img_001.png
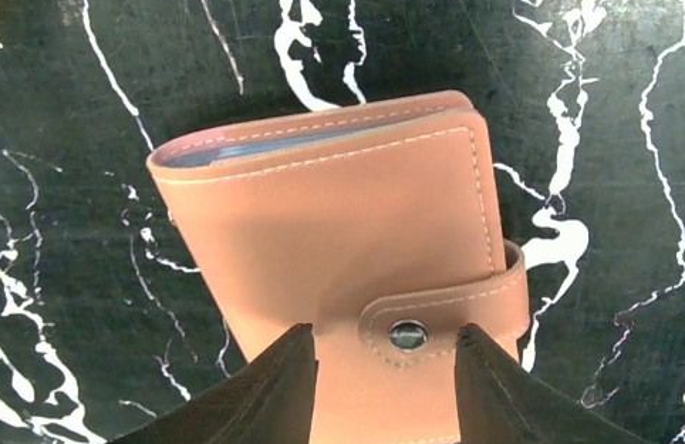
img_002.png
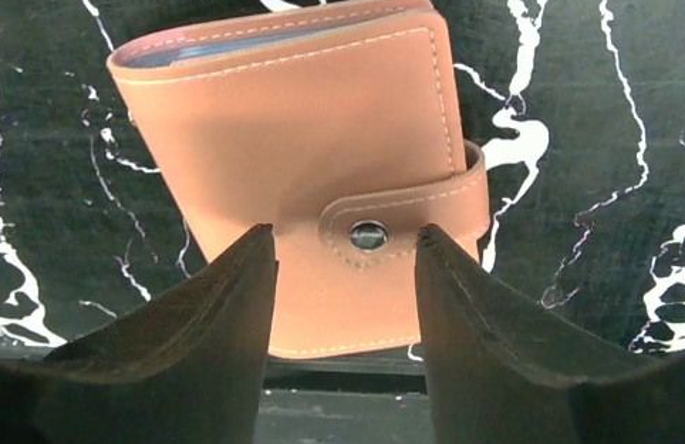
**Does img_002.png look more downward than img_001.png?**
Yes

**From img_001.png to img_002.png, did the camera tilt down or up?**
Down

